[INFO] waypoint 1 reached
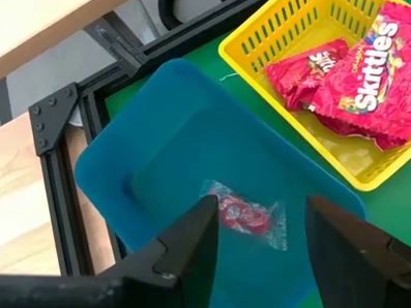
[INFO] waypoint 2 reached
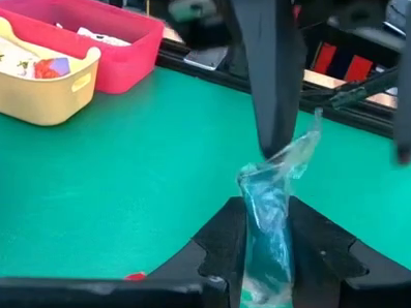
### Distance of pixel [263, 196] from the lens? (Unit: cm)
It's about 9.7 cm away.

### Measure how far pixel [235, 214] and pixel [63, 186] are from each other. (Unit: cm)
Straight line: 24.0 cm.

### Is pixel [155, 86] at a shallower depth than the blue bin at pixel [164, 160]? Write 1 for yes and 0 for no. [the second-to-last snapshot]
1

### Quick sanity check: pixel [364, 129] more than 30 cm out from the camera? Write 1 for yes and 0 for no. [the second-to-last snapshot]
0

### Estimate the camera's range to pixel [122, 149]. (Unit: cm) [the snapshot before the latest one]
Maybe 29.4 cm.

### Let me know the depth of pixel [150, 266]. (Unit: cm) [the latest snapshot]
Approximately 24.6 cm.

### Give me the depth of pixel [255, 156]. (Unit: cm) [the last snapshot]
37.8 cm.

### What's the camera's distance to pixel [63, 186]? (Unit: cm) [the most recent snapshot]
Roughly 29.0 cm.

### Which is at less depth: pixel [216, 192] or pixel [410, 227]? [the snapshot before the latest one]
Pretty sure it's pixel [410, 227].

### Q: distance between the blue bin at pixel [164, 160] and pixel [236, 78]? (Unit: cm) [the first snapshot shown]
About 10.3 cm apart.

